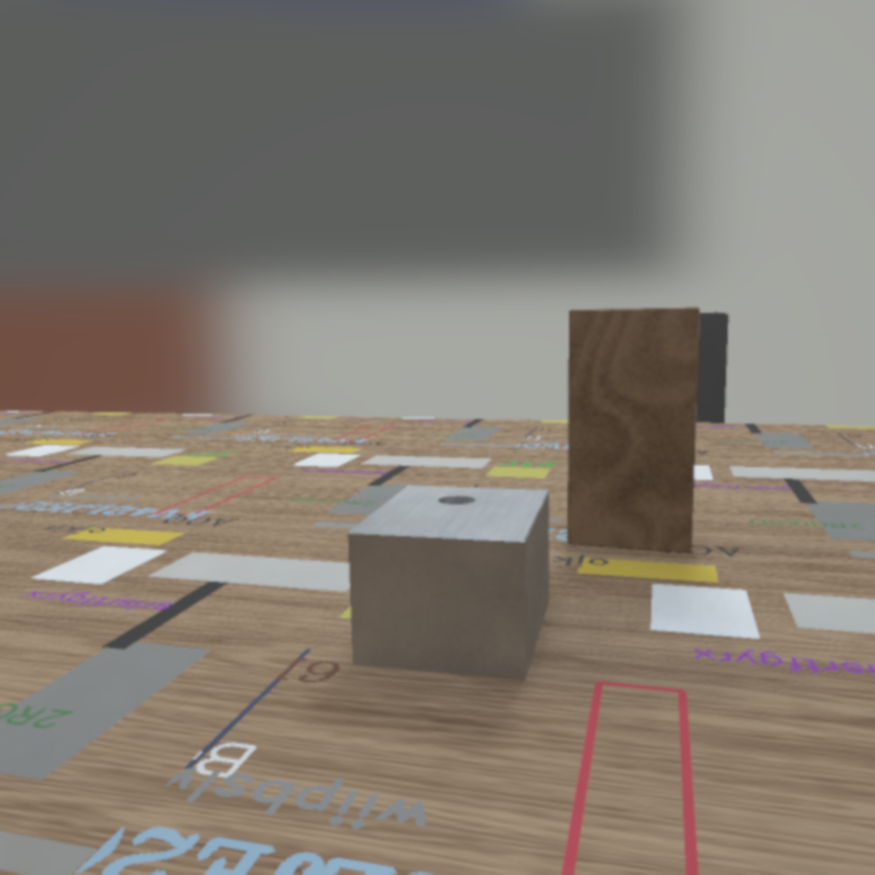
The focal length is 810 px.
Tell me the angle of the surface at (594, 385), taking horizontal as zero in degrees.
90
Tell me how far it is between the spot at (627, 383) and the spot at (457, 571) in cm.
16.3
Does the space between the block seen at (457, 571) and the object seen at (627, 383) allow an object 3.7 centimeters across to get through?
Yes
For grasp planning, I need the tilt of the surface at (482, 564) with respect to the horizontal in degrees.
90
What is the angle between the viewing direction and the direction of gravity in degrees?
81
